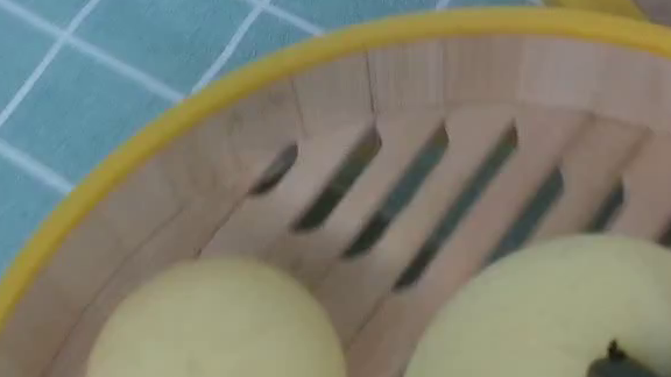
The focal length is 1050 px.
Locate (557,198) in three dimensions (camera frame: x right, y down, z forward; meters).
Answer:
(0.052, 0.002, 0.253)

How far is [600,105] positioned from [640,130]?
0.036 feet

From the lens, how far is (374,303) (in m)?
0.248

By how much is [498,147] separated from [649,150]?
1.33 inches

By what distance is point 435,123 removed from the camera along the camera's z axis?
25.6cm

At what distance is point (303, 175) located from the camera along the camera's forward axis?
26.0 cm

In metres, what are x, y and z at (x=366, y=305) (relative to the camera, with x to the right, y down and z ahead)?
(0.007, 0.027, 0.248)

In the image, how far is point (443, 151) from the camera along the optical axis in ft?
0.855

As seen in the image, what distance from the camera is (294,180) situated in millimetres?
261

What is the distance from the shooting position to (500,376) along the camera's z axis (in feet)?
0.470

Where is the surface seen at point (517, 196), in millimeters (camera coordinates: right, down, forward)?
(43, 2, 253)

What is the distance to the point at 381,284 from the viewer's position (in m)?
0.250

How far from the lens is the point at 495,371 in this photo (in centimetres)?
14.4

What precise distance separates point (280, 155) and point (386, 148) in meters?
0.026

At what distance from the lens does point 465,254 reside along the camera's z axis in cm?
25.0
